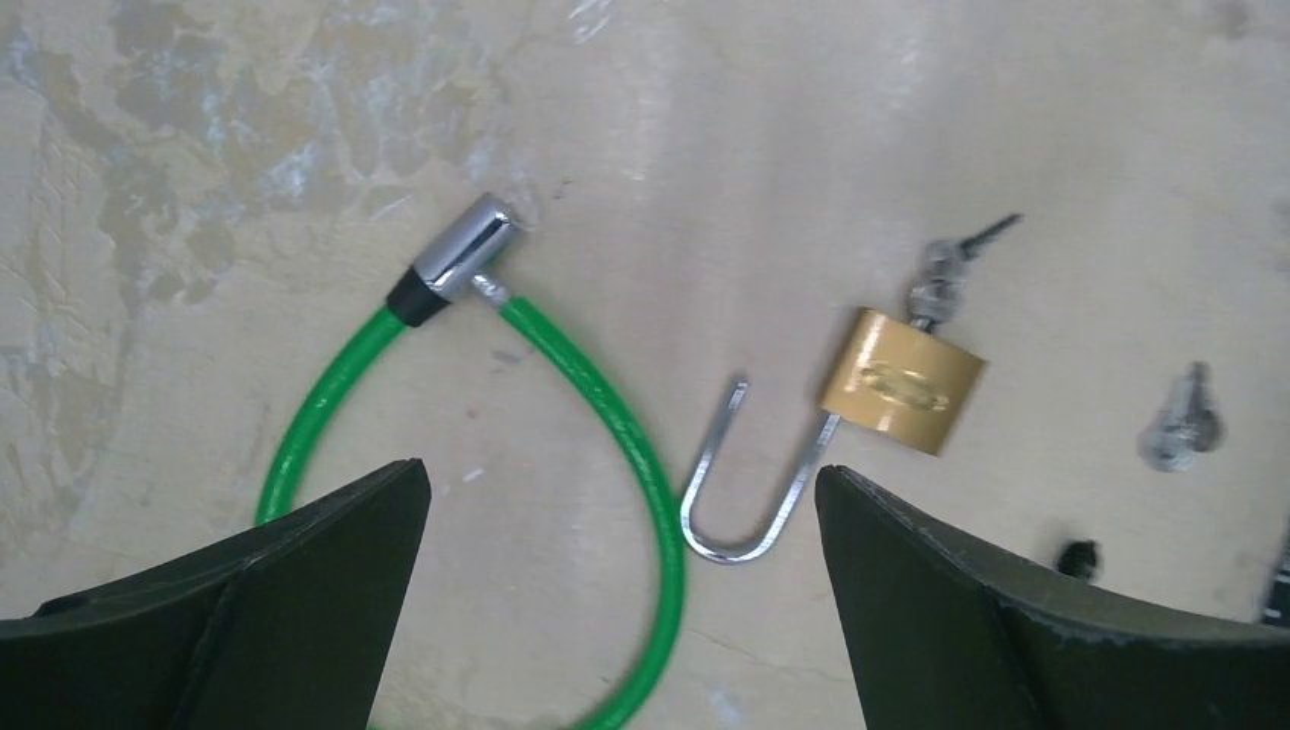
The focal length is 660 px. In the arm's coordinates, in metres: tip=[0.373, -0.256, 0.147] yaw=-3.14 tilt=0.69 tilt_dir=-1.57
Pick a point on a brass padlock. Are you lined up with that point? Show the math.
Brass padlock: at (898, 388)
Where the gripper would land if lowered straight down: (633, 382)
Gap right in the picture: about 0.108 m
Gap up in the picture: about 0.000 m
Picture right, in the arm's axes = (cos(yaw), sin(yaw)) = (cos(-3.14), sin(-3.14)) = (-1.000, -0.002)
Picture up, in the arm's axes = (-sin(yaw), cos(yaw)) = (0.002, -1.000)
Move = gap right * picture right + gap up * picture up = 0.108 * (-1.000, -0.002) + 0.000 * (0.002, -1.000) = (-0.108, 0.000) m
Target = tip + move = (0.373, -0.256) + (-0.108, 0.000) = (0.265, -0.256) m
Distance to move = sqrt((-0.108)^2 + 0.000^2) = 0.108 m
Lined up (within 0.02 m)? 0.108 >= 0.02, so no
